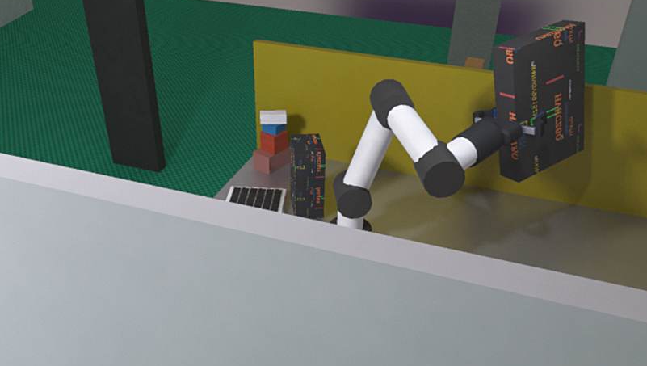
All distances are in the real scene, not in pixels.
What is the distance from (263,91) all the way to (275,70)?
69 millimetres

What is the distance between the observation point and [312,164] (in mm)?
1160

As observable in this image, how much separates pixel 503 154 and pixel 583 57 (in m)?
0.235

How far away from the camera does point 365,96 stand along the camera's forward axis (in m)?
1.345

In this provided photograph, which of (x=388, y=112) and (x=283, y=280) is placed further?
(x=388, y=112)

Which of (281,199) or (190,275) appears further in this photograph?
(281,199)

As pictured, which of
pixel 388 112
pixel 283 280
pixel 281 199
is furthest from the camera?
pixel 281 199

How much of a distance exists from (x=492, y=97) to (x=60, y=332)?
3.558ft

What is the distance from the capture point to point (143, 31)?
2.436 metres

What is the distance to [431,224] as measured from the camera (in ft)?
4.021

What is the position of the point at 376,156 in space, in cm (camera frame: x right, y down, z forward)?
(9.7, -4.9, 104.4)

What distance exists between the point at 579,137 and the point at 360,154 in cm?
46.1

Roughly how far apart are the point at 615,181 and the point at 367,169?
602mm

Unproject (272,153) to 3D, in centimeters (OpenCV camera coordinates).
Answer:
(-12.4, -7.1, 138.1)

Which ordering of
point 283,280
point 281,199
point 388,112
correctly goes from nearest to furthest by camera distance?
1. point 283,280
2. point 388,112
3. point 281,199

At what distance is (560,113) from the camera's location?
1.091 meters

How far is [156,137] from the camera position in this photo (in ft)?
8.811

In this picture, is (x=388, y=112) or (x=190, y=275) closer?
(x=190, y=275)

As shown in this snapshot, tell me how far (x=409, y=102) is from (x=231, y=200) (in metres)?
0.480

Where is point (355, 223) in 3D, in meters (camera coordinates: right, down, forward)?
(0.062, 0.080, 1.118)

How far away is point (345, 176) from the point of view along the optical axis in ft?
3.591

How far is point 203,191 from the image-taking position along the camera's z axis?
2.641 meters

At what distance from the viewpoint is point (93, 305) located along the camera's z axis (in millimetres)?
324
